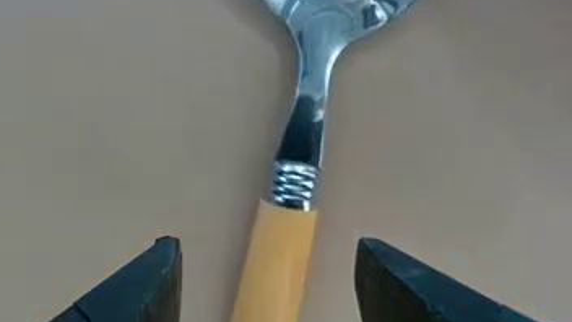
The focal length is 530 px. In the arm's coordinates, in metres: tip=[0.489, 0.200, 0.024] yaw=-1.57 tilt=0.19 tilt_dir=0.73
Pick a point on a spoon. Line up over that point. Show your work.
Spoon: pixel (273, 293)
Going straight down, the gripper lands at: (285, 251)
Offset right in the image ≈ -0.003 m
Offset up in the image ≈ -0.010 m
Image right, in the arm's axes = (cos(yaw), sin(yaw)) = (cos(-1.57), sin(-1.57)) = (0.001, -1.000)
Image up, in the arm's axes = (-sin(yaw), cos(yaw)) = (1.000, 0.001)
Move = offset right · image right + offset up · image up = -0.003 · (0.001, -1.000) + (-0.010) · (1.000, 0.001) = (-0.010, 0.003) m
Target = tip + move = (0.489, 0.200) + (-0.010, 0.003) = (0.479, 0.203) m
Length of the move = √((-0.010)² + 0.003²) = 0.010 m
Lined up already (within 0.02 m)? 0.010 < 0.02, so yes
